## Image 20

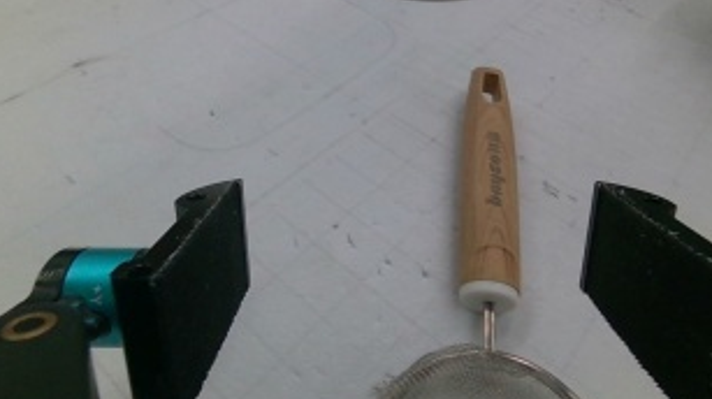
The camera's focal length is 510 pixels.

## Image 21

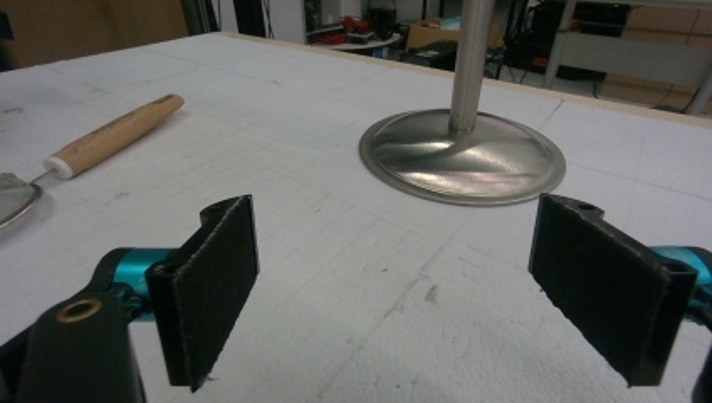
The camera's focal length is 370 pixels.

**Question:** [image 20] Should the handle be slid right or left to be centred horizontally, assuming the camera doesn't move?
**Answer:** left

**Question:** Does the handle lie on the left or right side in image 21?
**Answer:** left

